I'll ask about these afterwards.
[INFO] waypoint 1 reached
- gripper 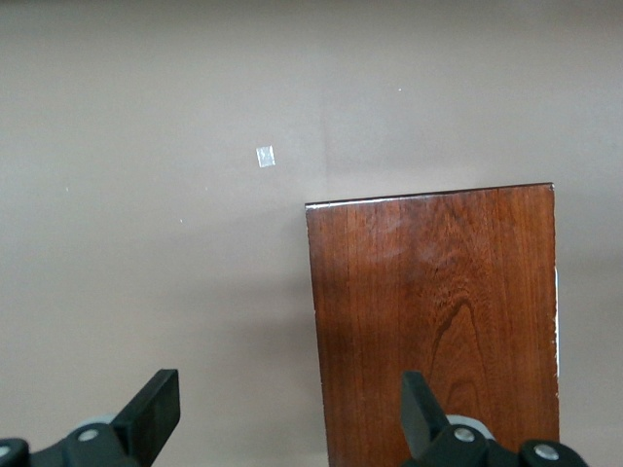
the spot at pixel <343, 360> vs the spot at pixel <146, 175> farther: spot at pixel <146, 175>
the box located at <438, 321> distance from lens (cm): 39
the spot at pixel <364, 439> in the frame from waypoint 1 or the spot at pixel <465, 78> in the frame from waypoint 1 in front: spot at pixel <364, 439> in the frame from waypoint 1
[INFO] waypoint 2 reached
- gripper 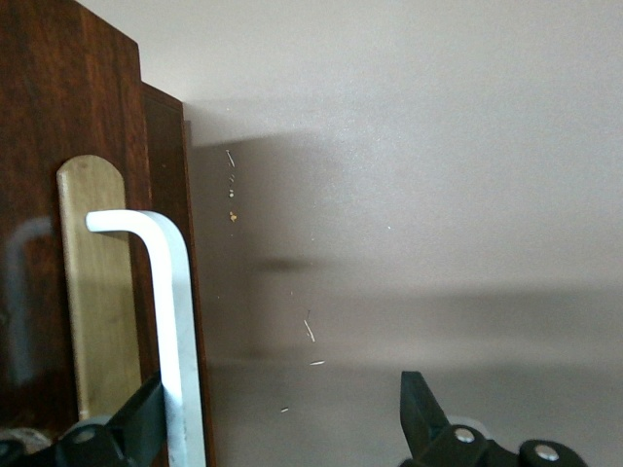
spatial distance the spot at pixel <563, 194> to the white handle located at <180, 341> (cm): 23
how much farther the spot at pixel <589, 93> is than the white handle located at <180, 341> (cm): 9
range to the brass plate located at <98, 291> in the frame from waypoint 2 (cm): 15
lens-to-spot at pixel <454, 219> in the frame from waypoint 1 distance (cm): 38
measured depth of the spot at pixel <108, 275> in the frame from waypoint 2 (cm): 15
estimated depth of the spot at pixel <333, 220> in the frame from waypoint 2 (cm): 27
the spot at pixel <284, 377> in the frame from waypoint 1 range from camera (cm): 62
